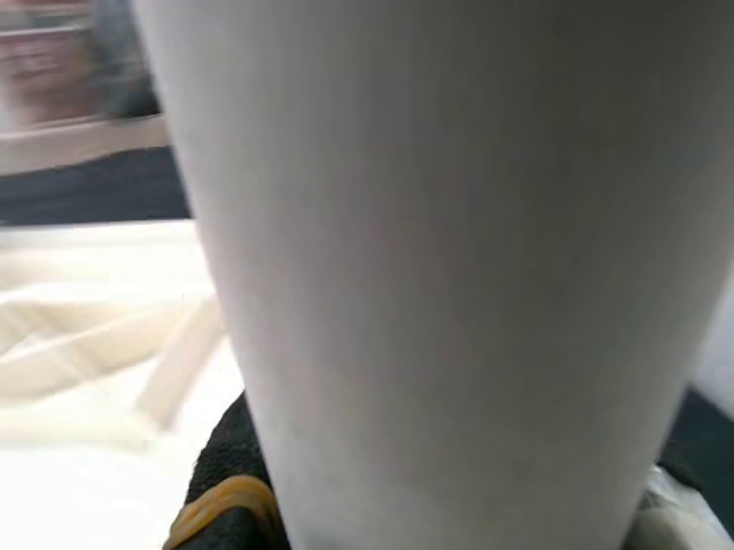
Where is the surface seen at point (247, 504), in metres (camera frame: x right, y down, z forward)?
(-0.017, 0.034, 0.065)

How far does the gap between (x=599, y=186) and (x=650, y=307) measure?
15 mm

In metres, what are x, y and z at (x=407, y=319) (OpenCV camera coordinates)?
(0.004, 0.005, 0.044)

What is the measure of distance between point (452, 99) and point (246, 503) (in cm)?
6.0

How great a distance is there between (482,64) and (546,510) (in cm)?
5.6

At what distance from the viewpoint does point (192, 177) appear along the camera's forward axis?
0.048 metres

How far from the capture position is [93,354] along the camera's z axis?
297 millimetres

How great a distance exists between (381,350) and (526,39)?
31 millimetres

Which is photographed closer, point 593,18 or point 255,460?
point 593,18

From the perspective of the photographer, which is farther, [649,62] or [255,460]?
[255,460]

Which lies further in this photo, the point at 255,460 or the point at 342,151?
the point at 255,460

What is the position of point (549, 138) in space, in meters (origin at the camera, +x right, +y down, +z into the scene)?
(0.015, -0.011, 0.038)

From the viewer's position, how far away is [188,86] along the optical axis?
4.1cm

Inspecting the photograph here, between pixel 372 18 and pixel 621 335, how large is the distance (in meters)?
0.038

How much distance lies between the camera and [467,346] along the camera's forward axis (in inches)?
1.77

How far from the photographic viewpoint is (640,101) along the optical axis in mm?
38

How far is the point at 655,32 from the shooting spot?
34 mm

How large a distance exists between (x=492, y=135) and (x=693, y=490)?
64mm

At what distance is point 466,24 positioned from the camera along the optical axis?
3.5cm

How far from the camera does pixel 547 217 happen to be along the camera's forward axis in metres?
0.039

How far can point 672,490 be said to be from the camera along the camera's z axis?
6.7 cm
